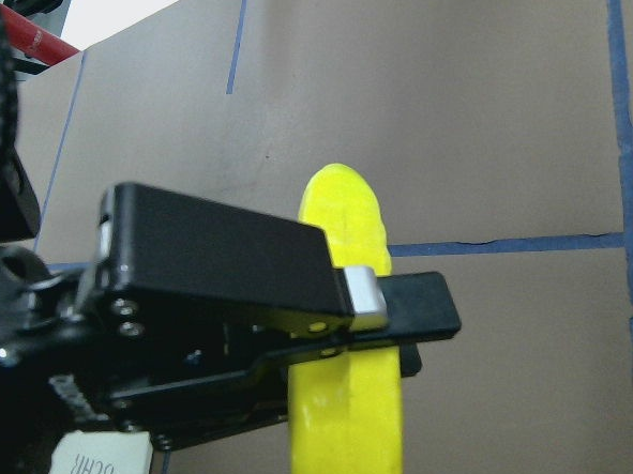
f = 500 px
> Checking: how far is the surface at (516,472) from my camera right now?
Roughly 12.3 inches from the viewpoint.
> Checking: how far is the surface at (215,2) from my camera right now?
Roughly 25.9 inches from the viewpoint.
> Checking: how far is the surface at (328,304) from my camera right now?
Roughly 4.5 inches from the viewpoint.
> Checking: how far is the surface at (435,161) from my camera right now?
Roughly 15.9 inches from the viewpoint.
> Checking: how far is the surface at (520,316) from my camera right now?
Roughly 13.2 inches from the viewpoint.
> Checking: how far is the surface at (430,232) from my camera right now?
Roughly 15.3 inches from the viewpoint.
